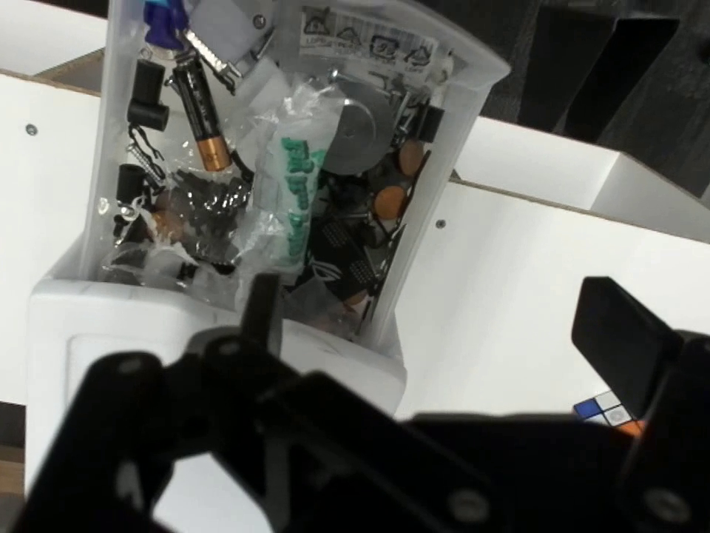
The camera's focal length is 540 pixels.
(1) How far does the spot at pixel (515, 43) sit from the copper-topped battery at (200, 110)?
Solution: 103.2 centimetres
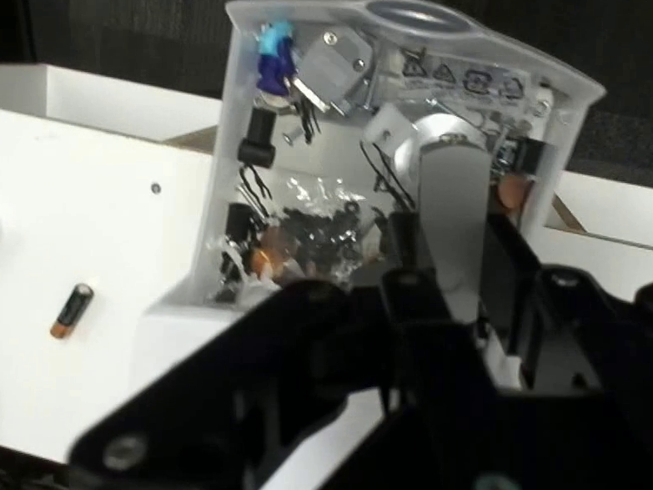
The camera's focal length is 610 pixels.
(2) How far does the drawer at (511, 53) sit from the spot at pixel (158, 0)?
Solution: 113.1 centimetres
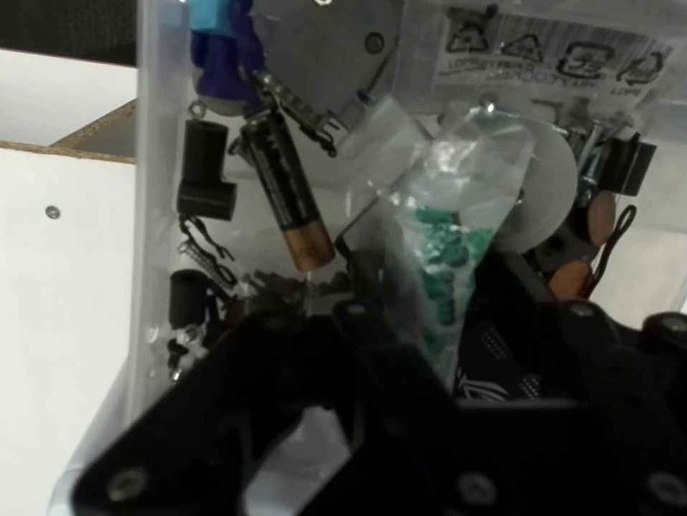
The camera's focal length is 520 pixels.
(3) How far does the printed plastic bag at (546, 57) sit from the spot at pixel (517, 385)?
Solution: 10.6 centimetres
